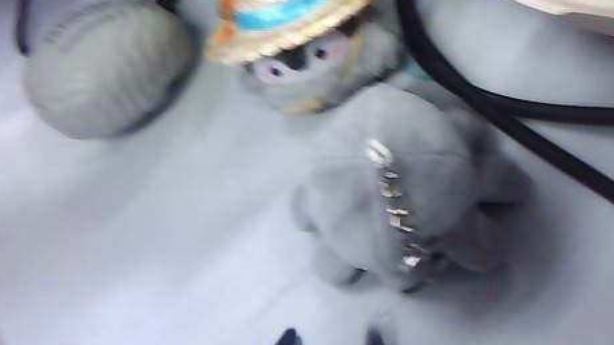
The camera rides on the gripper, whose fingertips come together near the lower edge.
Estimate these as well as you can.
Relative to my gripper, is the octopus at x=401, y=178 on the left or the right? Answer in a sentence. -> With the gripper as reference, the octopus at x=401, y=178 sits to the right.
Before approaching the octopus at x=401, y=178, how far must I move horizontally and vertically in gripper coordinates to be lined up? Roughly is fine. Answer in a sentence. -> The sideways and vertical offset from the gripper's axis to the octopus at x=401, y=178 is 1 cm right and 4 cm down.
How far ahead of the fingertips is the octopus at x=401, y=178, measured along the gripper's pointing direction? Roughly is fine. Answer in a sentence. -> Measured along the approach axis, the fingertips are short of the octopus at x=401, y=178 by 8 cm.
